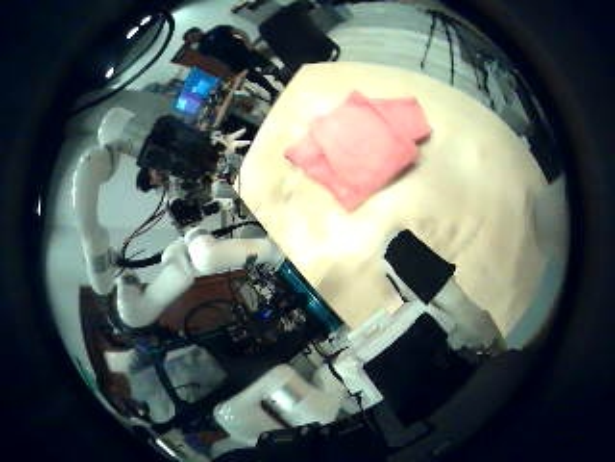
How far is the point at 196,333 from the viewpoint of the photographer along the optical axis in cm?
48.3

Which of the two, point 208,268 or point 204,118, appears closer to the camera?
point 208,268

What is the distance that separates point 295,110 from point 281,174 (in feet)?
0.938

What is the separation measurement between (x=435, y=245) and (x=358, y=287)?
21.5 centimetres

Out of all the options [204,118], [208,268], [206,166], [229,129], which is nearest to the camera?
[206,166]

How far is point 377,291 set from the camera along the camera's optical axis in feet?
1.050

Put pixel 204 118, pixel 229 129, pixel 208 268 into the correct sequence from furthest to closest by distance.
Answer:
pixel 229 129 → pixel 204 118 → pixel 208 268

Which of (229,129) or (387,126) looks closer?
(387,126)

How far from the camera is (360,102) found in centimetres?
28.3

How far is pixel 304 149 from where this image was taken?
1.354 feet

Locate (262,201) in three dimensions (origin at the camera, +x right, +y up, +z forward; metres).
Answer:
(-0.169, 0.108, 0.588)

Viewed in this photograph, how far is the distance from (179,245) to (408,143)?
63.9cm

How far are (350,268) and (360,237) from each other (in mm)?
86

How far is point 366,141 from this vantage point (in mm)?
284

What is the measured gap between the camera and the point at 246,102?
1.959 meters

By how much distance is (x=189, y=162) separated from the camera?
0.645 feet

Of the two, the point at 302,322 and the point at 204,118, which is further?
the point at 204,118

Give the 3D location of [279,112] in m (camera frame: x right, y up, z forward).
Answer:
(-0.106, 0.525, 0.551)

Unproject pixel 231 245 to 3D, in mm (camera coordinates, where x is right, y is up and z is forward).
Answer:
(-218, -56, 415)

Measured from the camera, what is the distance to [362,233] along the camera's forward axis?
0.351 meters

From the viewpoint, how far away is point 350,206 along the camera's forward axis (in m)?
0.355

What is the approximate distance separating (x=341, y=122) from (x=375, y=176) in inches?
6.95

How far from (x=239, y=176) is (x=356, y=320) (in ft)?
2.668
